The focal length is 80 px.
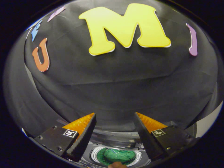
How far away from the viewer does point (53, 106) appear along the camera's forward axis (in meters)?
0.664

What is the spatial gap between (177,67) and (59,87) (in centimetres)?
81.6

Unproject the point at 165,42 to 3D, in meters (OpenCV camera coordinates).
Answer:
(0.222, -0.206, 0.204)

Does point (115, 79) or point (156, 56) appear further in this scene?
point (115, 79)

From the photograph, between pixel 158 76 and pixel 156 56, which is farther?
pixel 158 76

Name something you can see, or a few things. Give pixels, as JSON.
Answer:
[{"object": "green garment", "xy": [118, 155]}, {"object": "washing machine", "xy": [113, 142]}]

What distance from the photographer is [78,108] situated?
0.641 m

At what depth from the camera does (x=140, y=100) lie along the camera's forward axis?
0.440 metres

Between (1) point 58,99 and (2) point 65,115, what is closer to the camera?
(1) point 58,99

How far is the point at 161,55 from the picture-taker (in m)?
0.258

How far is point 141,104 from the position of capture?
457 millimetres

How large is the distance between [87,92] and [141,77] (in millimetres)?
347

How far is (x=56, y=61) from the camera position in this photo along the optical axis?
1.184ft

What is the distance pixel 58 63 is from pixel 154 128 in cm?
54.2

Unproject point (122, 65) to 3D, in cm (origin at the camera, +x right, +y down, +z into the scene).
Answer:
(4.7, -9.5, 31.9)

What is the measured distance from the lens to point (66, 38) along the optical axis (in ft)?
0.868

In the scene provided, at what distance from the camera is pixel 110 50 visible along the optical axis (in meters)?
0.276

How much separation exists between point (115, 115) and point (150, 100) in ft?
1.053
